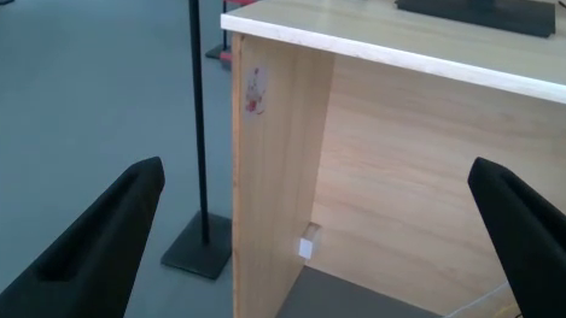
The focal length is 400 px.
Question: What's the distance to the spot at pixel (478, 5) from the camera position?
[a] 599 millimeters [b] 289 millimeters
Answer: [a]

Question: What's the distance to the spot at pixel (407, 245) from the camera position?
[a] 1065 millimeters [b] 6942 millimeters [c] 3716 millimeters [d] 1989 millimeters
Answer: [a]

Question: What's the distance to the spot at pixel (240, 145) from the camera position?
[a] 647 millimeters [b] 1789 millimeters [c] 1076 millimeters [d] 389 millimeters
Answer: [a]

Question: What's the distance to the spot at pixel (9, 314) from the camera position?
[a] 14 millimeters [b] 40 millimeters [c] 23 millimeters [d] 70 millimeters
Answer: [d]

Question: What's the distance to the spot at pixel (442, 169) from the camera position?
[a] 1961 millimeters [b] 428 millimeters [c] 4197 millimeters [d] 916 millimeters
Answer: [d]

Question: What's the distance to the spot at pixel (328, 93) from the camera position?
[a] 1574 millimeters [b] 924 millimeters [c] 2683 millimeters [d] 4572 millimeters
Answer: [b]

